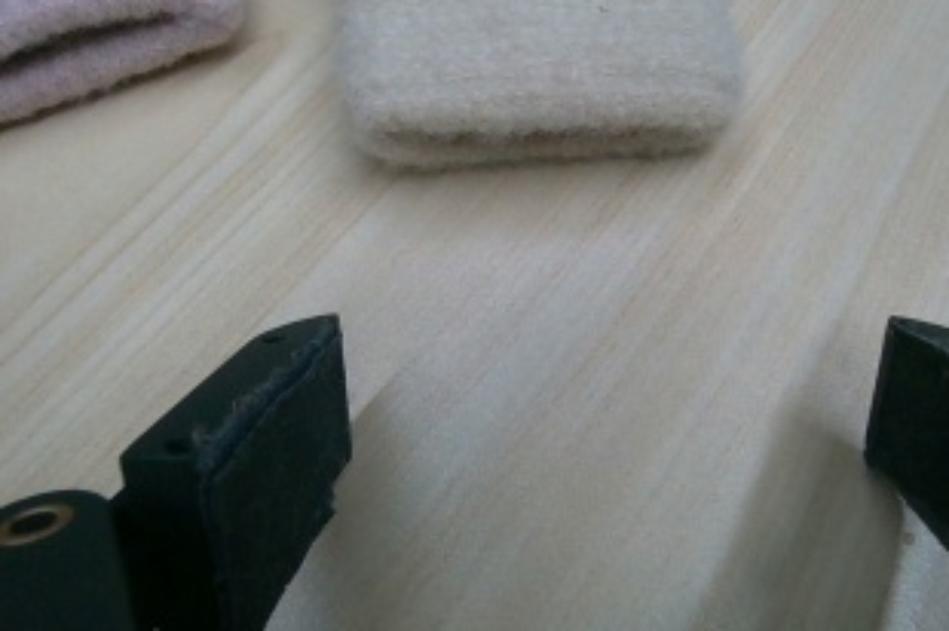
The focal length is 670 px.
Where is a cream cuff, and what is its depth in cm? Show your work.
Pixel: (546, 50)
Edges: (341, 56), (739, 56)
Span in the image = 739 - 341 = 398 px
Real span ~ 7.2 cm
Distance = focal length * real span / span in the image = 670 * 7.2 / 398 = 12.1 cm
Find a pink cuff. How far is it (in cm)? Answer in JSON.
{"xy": [53, 22], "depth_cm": 12.3}
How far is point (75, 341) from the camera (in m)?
0.11
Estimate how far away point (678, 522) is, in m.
0.10
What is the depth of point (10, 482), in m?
0.10
